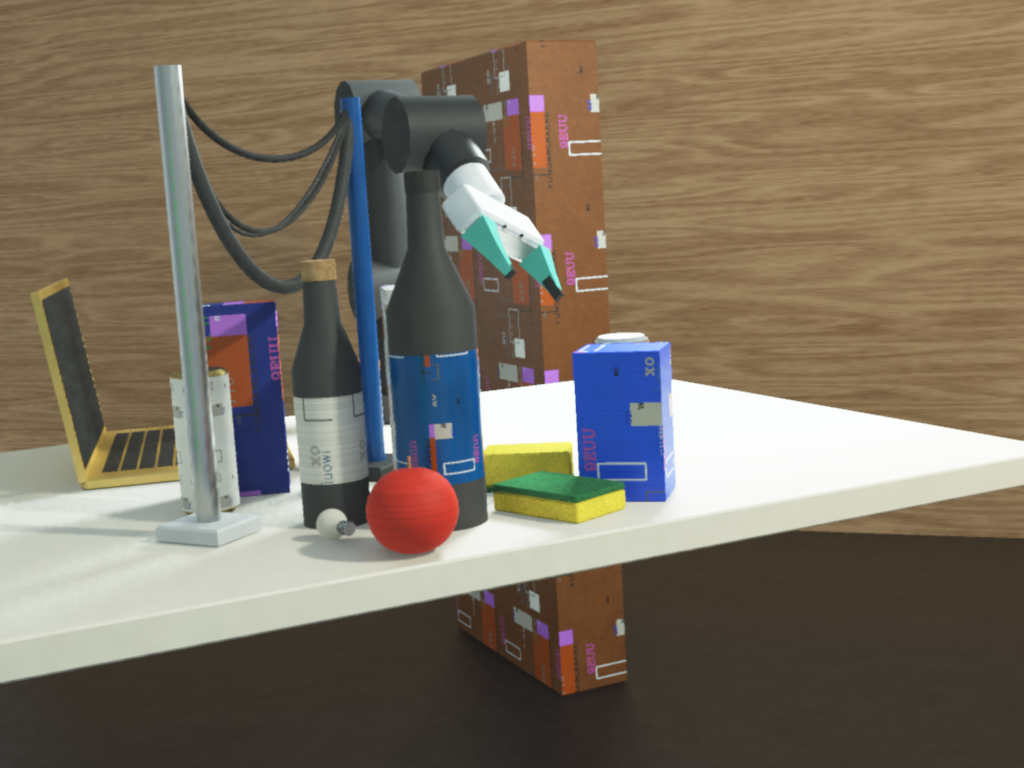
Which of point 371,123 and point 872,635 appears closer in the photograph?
point 371,123

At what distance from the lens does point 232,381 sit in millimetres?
1291

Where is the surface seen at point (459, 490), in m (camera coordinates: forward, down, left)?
(1.118, 0.089, 0.044)

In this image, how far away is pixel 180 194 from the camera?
1101 millimetres

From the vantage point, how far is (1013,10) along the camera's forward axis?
4113 millimetres

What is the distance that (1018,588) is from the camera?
381.5cm

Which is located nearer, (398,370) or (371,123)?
(398,370)

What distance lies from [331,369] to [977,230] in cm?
354.7

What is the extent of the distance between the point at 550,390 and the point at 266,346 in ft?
2.251

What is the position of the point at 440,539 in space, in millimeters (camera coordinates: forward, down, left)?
(1039, 121, 56)

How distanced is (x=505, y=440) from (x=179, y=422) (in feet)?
1.414

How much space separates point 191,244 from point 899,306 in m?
3.602

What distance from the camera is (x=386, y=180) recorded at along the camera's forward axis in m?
1.666

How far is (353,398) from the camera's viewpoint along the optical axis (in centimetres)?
114.8

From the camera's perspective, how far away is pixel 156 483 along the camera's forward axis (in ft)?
4.591

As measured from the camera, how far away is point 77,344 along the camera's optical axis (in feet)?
5.223

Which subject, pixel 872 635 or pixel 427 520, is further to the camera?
pixel 872 635

